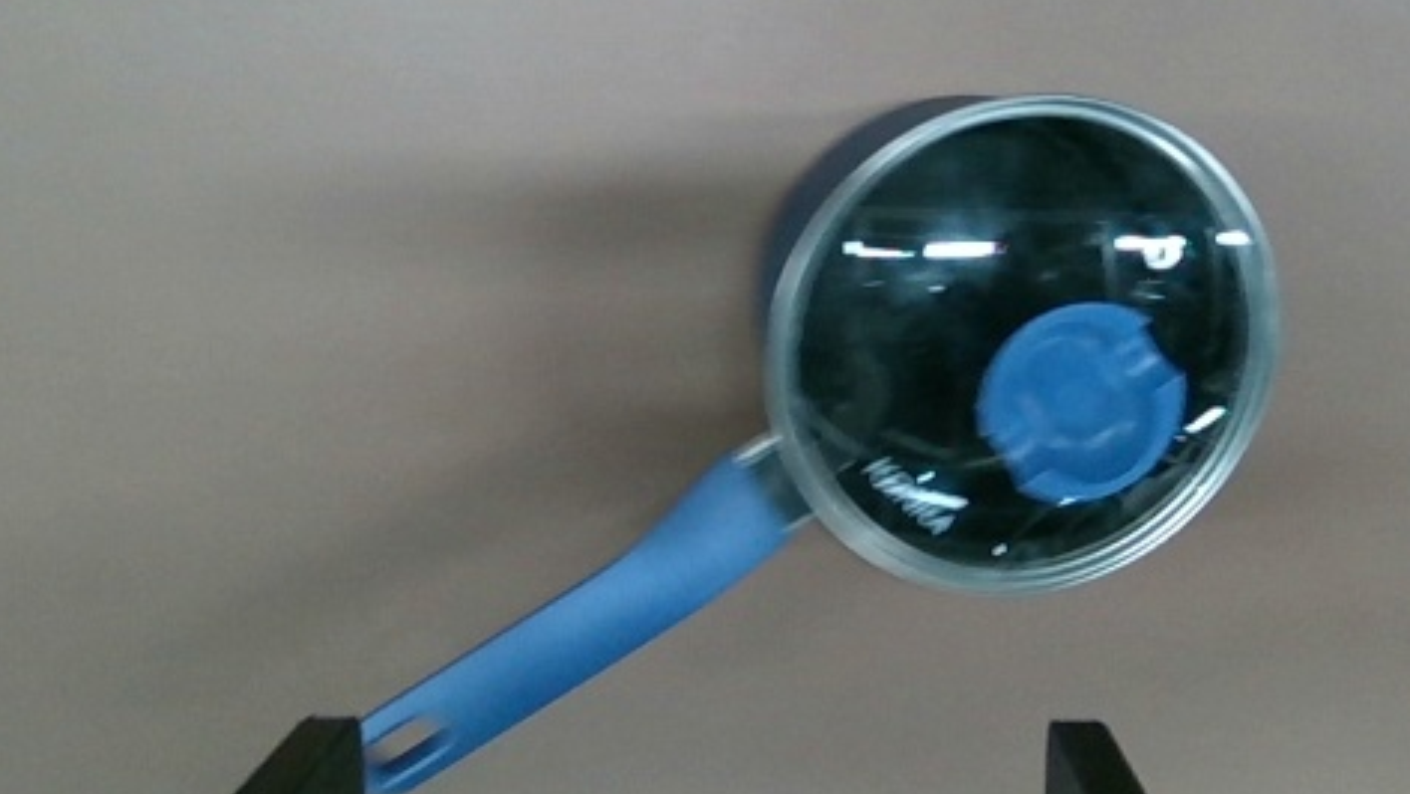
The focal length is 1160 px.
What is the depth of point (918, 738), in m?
0.51
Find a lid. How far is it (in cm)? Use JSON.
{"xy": [1115, 335], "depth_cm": 33.1}
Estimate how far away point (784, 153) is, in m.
0.44
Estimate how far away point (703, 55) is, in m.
0.42
